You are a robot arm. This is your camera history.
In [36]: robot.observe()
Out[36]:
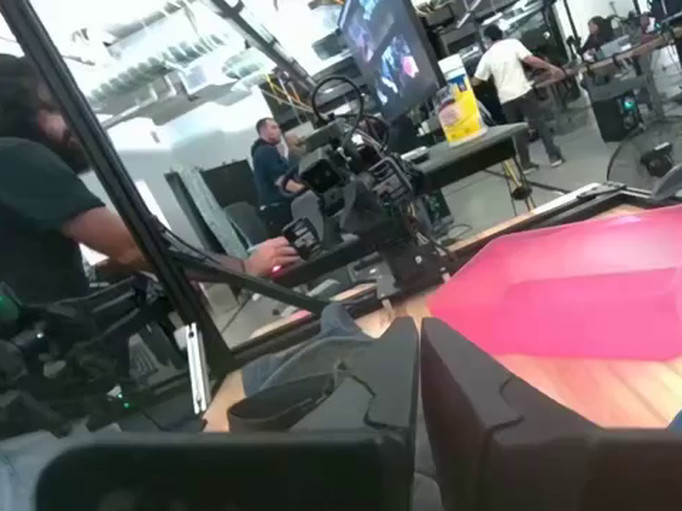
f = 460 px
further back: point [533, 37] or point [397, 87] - Point [533, 37]
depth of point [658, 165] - 253.6 cm
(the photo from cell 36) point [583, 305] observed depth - 38.3 cm
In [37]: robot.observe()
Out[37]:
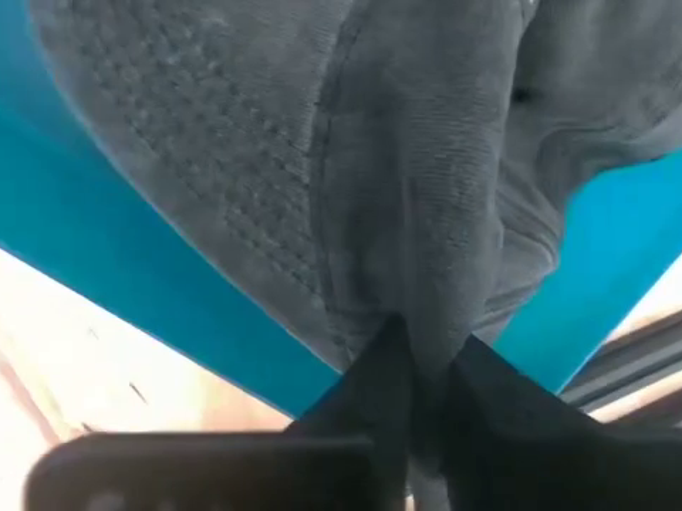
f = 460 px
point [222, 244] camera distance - 12.2 cm
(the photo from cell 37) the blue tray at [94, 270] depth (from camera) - 12.9 cm
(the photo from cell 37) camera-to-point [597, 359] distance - 23.3 cm
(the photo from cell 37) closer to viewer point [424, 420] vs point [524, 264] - Point [424, 420]
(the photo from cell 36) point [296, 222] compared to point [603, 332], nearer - Point [603, 332]
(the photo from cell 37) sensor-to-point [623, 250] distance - 17.0 cm
